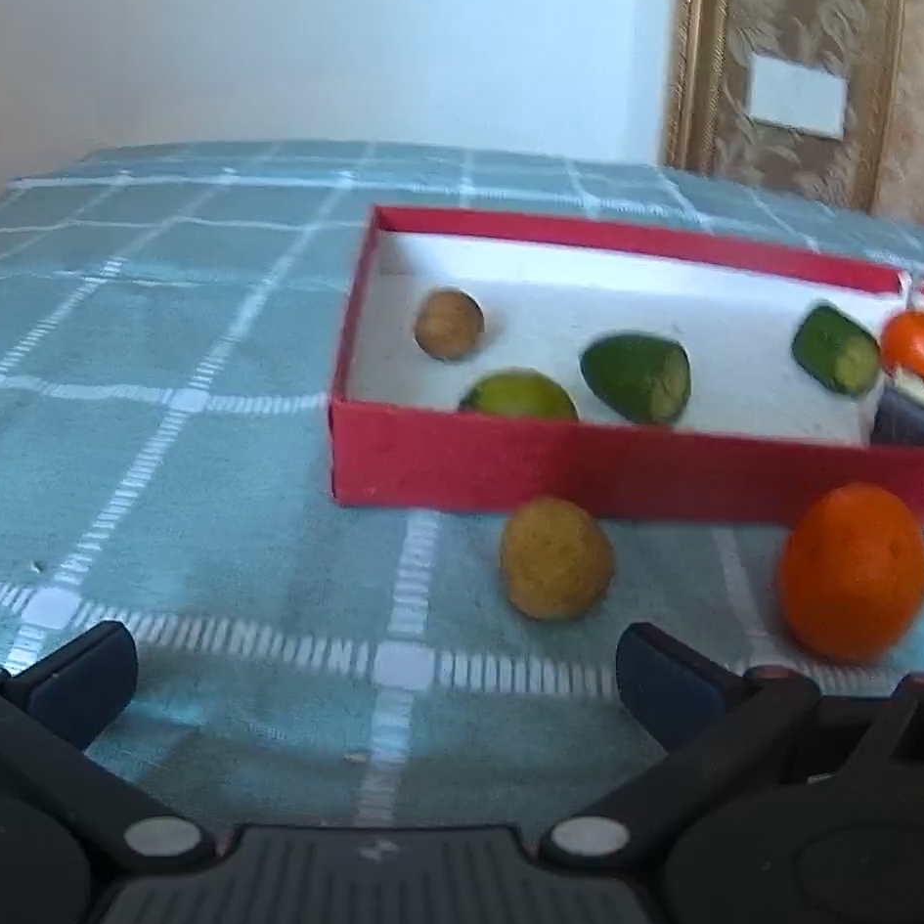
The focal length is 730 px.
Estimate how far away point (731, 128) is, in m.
0.79
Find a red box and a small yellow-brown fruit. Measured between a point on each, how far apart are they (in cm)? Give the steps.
Red box: pixel (594, 464), depth ≈ 18.5 cm
Small yellow-brown fruit: pixel (556, 557), depth ≈ 15.8 cm
Offset in the image plane ≈ 2.6 cm
Depth offset = 18.5 − 15.8 = 2.7 cm
Total distance = √(offset in the image plane² + depth offset²) = √(2.6² + 2.7²) = 3.7 cm
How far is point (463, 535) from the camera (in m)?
0.20
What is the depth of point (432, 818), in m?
0.12
